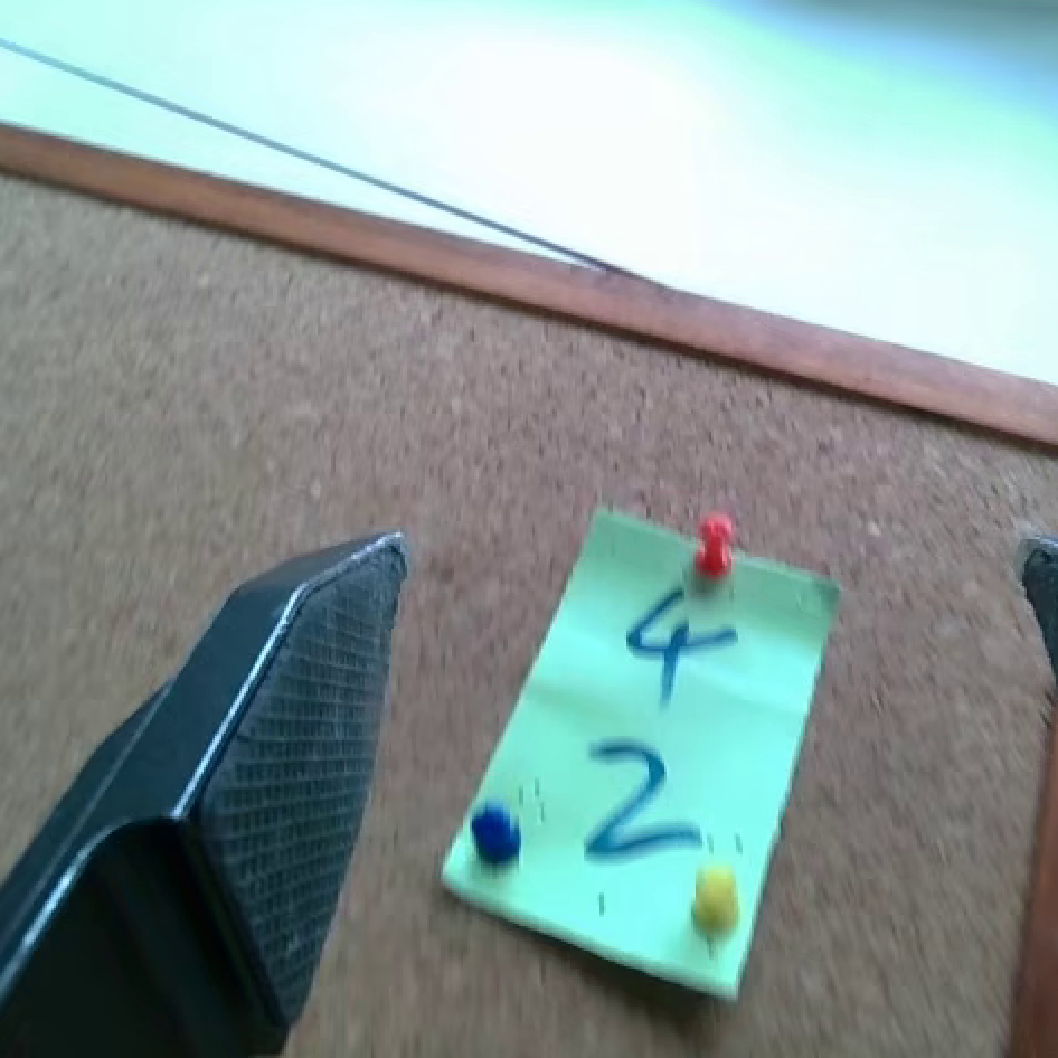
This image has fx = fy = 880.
<question>Viewed in portrait after a clockwise quarter-turn, does the yellow pushpin at 719,902 lie toward the top or bottom?</question>
<answer>bottom</answer>
<question>If only the right half of the picture were kept, would the yellow pushpin at 719,902 be cropped out?</question>
<answer>no</answer>
